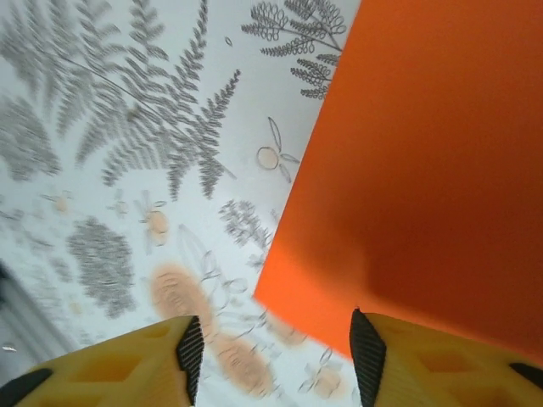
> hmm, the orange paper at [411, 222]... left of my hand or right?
right
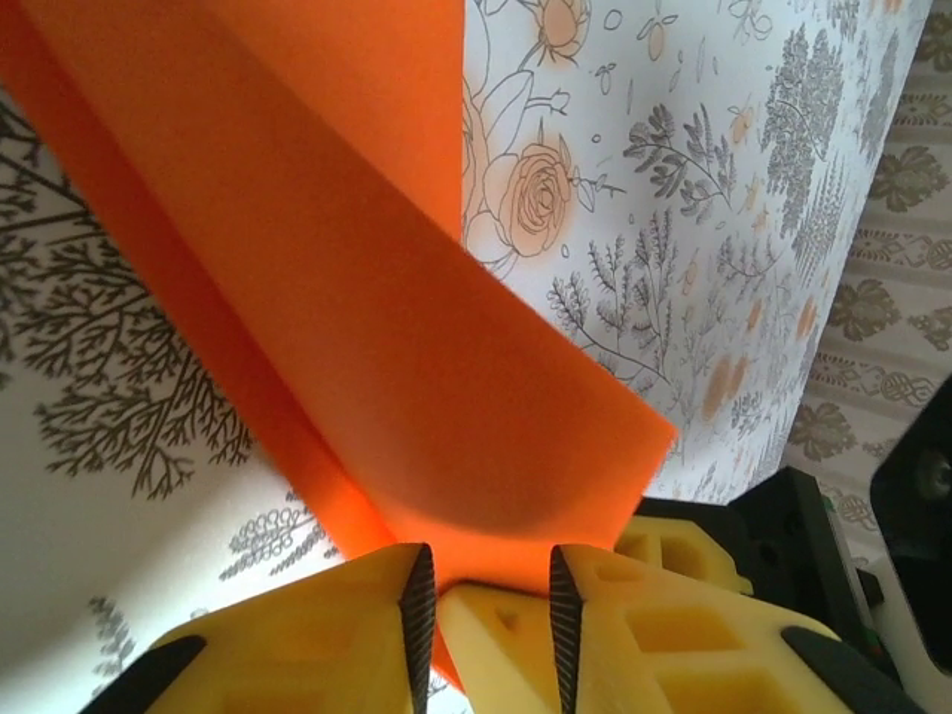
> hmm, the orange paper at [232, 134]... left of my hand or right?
left
